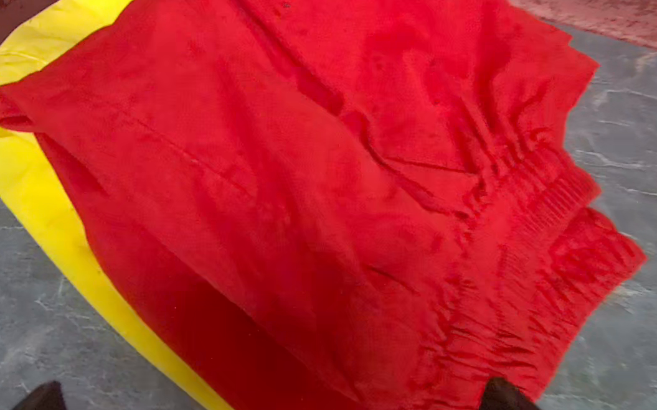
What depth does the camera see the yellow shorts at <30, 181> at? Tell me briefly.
About 7.7 inches.
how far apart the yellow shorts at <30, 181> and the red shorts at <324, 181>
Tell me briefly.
5.9 inches or so.
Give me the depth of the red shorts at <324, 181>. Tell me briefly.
Around 6.8 inches.
